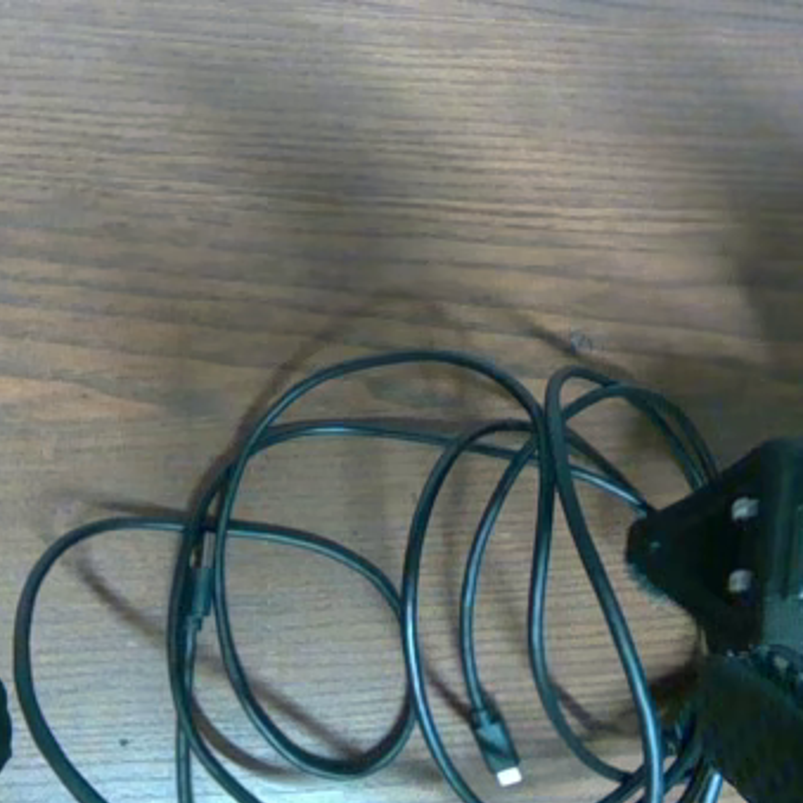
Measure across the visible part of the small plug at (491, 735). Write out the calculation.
Actual size ≈ 3.0 cm
Endpoints: (481, 708), (512, 785)
Size in pixels = √((512 − 481)² + (785 − 708)²) = 83 px
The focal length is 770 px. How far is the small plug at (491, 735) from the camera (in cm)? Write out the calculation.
Distance from the camera = focal length × actual size ÷ size in pixels = 770 × 3.0 ÷ 83 = 27.8 cm
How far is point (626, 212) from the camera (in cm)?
34.4
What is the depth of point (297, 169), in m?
0.324
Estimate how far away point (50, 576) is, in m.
0.272
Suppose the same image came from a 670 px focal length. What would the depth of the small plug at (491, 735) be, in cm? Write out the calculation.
Distance from the camera = focal length × actual size ÷ size in pixels = 670 × 3.0 ÷ 83 = 24.2 cm
